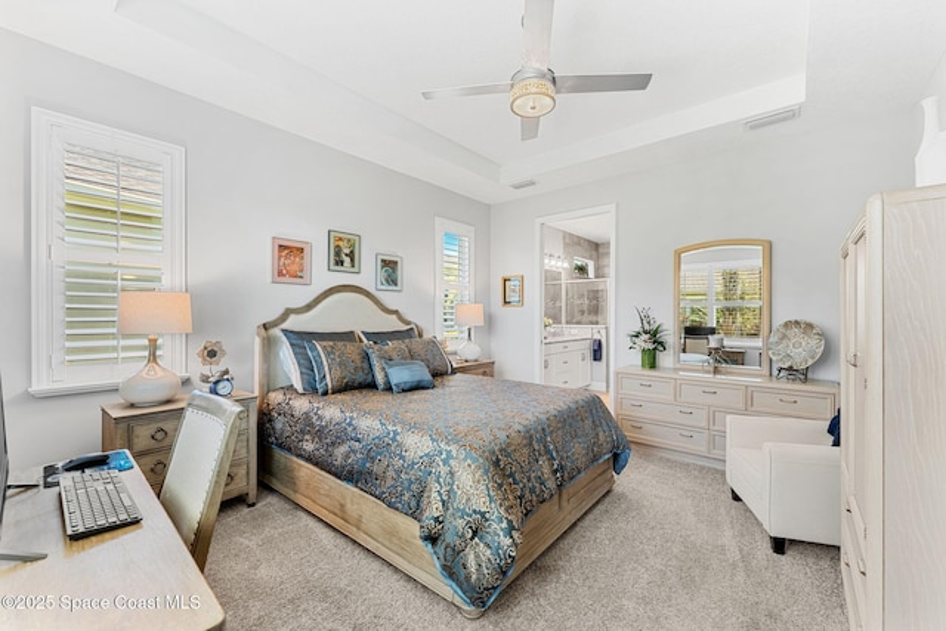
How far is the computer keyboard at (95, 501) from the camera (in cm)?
112.6
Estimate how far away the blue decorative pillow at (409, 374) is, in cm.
303.5
